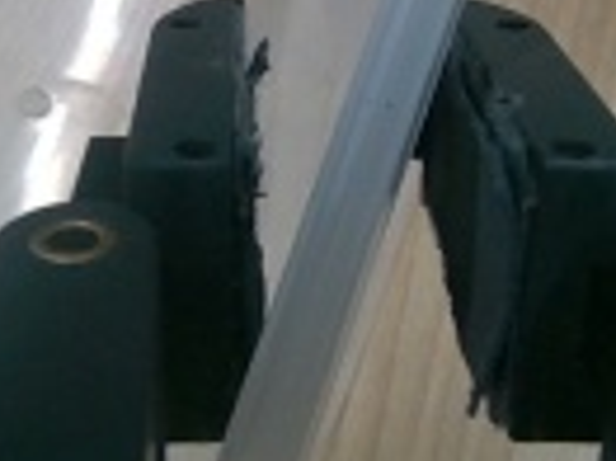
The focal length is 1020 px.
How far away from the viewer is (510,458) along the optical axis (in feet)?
0.532

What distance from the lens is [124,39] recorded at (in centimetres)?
18.2

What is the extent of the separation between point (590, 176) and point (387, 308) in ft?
0.303

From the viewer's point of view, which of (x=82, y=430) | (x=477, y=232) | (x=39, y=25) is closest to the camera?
(x=82, y=430)

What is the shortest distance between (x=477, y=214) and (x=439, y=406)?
8.1cm

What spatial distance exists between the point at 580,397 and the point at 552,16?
0.105 meters

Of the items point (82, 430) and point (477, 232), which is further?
point (477, 232)

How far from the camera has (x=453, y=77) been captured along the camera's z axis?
0.095 metres

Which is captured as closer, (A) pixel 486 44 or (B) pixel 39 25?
(A) pixel 486 44

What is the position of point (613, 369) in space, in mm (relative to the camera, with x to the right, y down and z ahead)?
(24, 11, 83)

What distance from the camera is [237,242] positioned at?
8.2cm

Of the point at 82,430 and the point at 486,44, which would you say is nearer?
the point at 82,430

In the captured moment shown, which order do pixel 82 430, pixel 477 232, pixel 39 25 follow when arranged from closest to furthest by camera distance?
1. pixel 82 430
2. pixel 477 232
3. pixel 39 25

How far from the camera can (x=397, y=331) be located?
16.7 cm

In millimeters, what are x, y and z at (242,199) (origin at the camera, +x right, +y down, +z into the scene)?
(-5, -3, 83)

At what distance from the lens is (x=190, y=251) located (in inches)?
3.20

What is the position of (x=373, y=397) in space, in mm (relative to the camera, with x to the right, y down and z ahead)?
(10, 26, 166)

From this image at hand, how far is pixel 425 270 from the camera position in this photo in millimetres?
169

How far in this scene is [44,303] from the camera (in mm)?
69

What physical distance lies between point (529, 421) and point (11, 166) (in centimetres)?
11.9

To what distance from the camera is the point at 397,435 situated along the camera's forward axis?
6.47 inches

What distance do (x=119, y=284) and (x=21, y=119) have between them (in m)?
0.119

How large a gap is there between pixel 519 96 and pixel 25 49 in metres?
0.122
